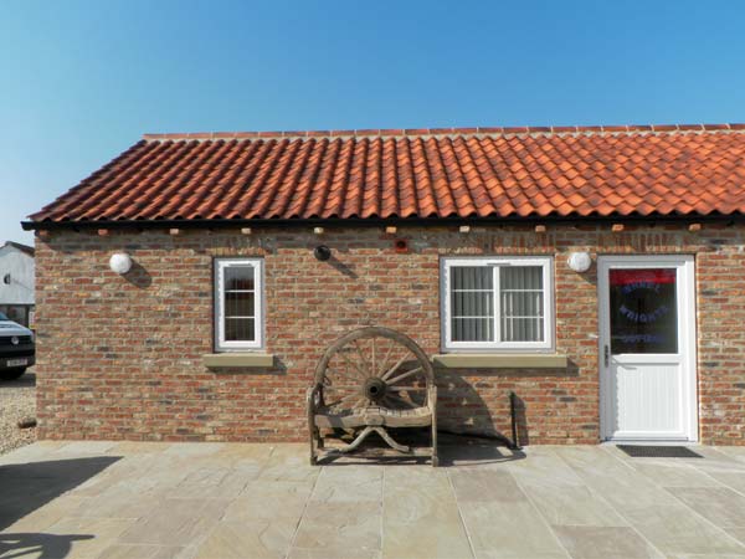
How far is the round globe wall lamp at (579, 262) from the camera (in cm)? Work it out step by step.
Edges: (566, 262), (592, 262)
Real span: about 32.7 cm
Apparent span = 592 - 566 = 26 px
Focal length: about 440 px
Distance from the camera = focal length * real span / apparent span = 440 * 32.7 / 26 = 553.4 cm
